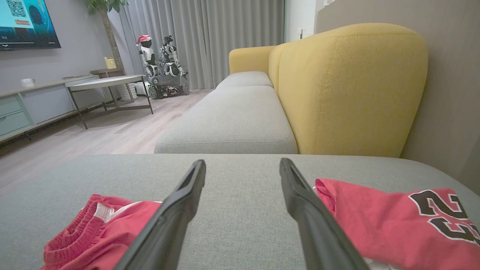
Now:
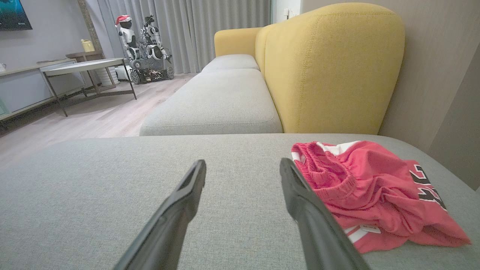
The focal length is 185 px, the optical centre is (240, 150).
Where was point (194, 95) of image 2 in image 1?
[209, 113]
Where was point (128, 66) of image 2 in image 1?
[146, 82]
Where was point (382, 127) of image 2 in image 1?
[406, 149]
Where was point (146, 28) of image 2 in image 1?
[165, 47]
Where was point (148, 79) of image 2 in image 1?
[165, 95]
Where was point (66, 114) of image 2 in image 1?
[86, 127]
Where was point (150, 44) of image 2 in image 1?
[168, 62]
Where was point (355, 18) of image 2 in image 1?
[375, 38]
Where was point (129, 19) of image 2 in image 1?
[149, 39]
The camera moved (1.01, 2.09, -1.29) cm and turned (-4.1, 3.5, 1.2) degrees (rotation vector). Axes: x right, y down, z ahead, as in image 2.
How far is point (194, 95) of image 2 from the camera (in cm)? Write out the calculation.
Same point in image 1: (209, 113)
Lens distortion: small
Corrected for the turn = (209, 113) rotated by (4.1, -3.5, -1.2) degrees = (196, 99)
Shift in y = 99 - 95 = 4 px, too small to triangulate
Depth by eye ≈ 88.1 cm
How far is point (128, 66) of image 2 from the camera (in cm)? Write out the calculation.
Same point in image 1: (146, 82)
Lens distortion: small
Corrected for the turn = (146, 82) rotated by (4.1, -3.5, -1.2) degrees = (127, 66)
Shift in x = 127 - 128 = -1 px, too small to triangulate
Depth by eye ≈ 310.6 cm
